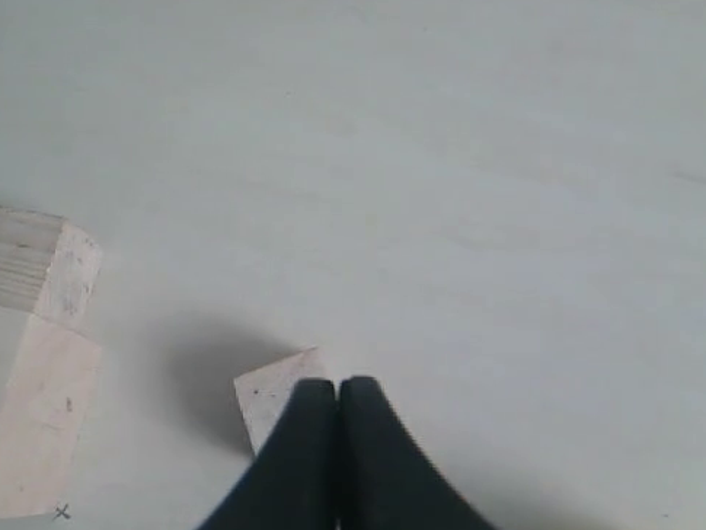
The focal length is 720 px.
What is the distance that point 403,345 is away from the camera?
350mm

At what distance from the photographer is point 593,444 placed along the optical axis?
33.5cm

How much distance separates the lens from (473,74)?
393 millimetres

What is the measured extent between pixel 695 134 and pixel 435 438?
20.7 centimetres

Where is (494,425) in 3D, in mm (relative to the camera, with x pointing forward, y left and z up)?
(338, -65, -74)

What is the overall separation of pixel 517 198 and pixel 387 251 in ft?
0.24

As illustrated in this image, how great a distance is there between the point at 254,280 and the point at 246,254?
0.048 ft

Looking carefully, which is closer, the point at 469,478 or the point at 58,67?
the point at 469,478

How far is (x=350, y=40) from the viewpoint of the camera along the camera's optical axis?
40.2 cm

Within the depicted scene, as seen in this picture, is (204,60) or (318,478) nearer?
(318,478)

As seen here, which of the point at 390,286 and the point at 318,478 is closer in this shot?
the point at 318,478

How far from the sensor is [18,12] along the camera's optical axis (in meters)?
0.41

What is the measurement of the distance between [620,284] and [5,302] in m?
0.29

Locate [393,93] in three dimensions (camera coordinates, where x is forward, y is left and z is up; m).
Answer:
(0.391, -0.022, 0.094)

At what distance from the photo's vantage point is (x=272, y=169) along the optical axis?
0.38 metres

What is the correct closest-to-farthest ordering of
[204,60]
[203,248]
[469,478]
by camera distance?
[469,478] → [203,248] → [204,60]

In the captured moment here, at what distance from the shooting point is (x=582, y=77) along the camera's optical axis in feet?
1.28

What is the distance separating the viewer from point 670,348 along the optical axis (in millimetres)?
347

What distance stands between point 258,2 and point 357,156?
0.12 m

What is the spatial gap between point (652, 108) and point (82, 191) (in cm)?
30.6

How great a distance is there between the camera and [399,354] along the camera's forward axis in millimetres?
349

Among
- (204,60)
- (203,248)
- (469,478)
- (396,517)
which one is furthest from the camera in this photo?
(204,60)

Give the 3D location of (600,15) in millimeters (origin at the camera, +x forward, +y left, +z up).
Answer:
(401, -137, 139)
